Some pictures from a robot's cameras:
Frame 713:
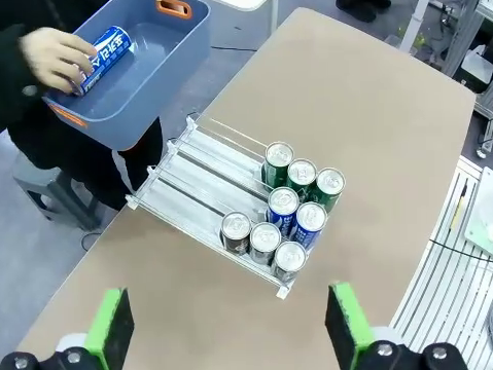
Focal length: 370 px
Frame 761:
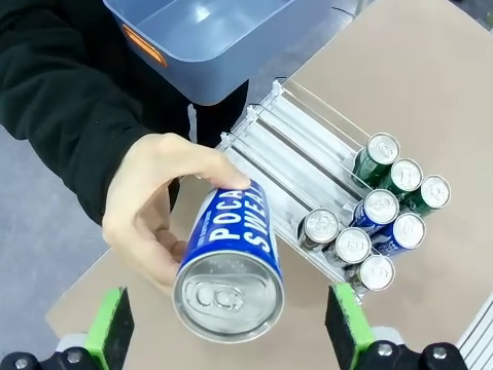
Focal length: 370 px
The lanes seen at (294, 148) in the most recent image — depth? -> The camera is 690 millimetres from the lanes seen at (294, 148) in the most recent image.
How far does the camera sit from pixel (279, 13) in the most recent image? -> I'd say 380 millimetres.
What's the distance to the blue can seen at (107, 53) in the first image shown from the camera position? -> Around 577 millimetres.
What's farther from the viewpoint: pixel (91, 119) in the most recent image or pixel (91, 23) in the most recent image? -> The farther one is pixel (91, 23) in the most recent image.
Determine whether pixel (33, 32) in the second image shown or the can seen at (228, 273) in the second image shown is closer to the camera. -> The can seen at (228, 273) in the second image shown, I think.
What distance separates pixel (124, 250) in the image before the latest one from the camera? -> Close to 725 millimetres.
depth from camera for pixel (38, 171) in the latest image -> Depth: 1692 millimetres.
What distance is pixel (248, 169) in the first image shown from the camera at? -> Maybe 797 millimetres.
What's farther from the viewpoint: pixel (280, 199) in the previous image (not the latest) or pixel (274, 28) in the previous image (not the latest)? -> The farther one is pixel (274, 28) in the previous image (not the latest).
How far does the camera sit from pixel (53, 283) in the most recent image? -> Its depth is about 1520 millimetres.
